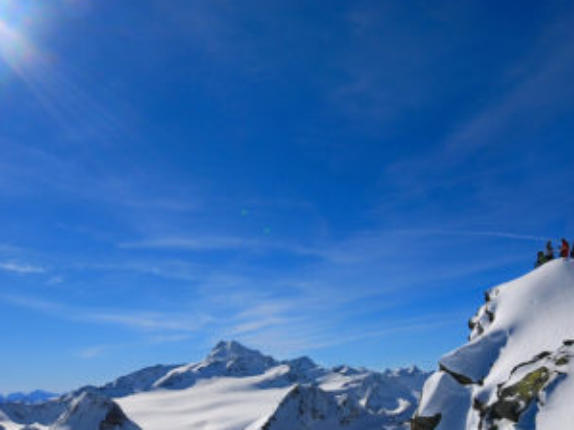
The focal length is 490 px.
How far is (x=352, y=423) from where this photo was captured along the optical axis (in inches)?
2557

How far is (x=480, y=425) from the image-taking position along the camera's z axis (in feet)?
49.8

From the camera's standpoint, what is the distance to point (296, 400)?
65.8 metres

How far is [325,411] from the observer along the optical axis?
216 ft

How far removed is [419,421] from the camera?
21780 mm

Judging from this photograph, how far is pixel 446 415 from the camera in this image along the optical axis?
20773 mm

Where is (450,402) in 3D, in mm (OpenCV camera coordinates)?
(7933, 9142, 21202)

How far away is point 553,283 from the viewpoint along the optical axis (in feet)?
74.3

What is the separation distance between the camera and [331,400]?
68621mm

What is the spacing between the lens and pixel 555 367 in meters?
14.0
